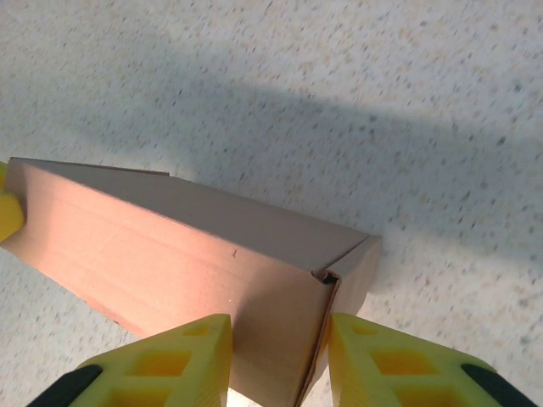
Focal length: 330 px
- Tell me how far it is between the box at (187, 250) and the surface at (6, 287). Give it in m.
- 0.344 meters
- Estimate depth: the box at (187, 250). Give it in m.
- 0.103 meters
- depth from camera for the surface at (168, 279)
Give it in m.
- 0.107 meters
- Which one is deeper in the image, the surface at (403, 28) or the surface at (256, 231)?
- the surface at (403, 28)
- I need to know: is the surface at (216, 305) nearer the camera than the surface at (125, 118) is? Yes or no?
- yes
- Work out how far the surface at (6, 287) is from the camera's viewpoint. Give it in m.
- 0.335 meters
- I need to know: is the surface at (181, 345) over 0.031 meters from the camera? Yes or no?
- yes
- What is the distance between the surface at (181, 345) and the surface at (216, 305), measured point to point? Give it in m.
- 0.027 meters
